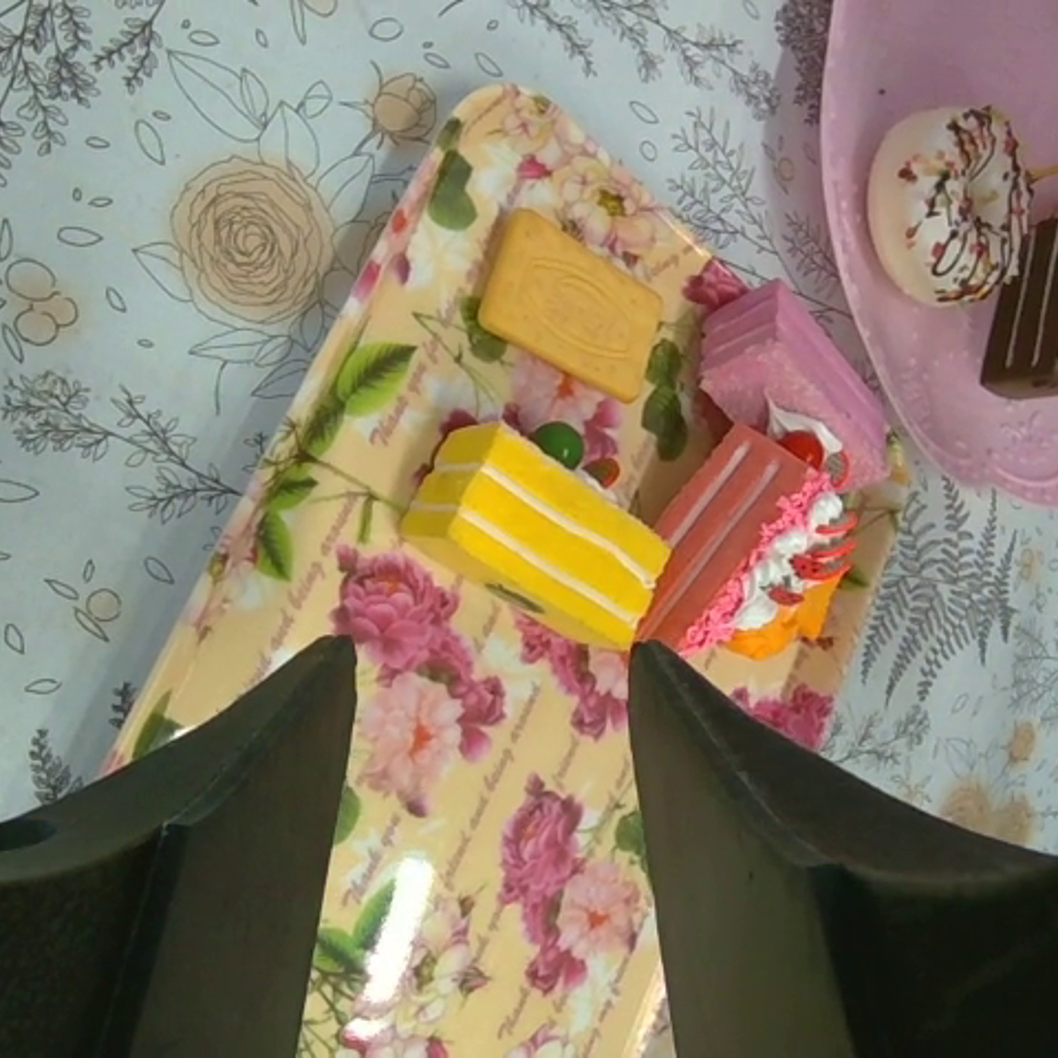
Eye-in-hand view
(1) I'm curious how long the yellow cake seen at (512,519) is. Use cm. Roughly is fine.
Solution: 7 cm
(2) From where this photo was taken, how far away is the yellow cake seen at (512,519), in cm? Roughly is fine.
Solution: 23 cm
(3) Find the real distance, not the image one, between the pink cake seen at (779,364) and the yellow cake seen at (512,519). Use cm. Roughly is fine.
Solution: 10 cm
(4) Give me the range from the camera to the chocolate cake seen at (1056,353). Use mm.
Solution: 362 mm
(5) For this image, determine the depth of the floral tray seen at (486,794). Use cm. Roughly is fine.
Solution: 26 cm
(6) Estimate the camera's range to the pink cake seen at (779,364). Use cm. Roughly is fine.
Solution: 27 cm
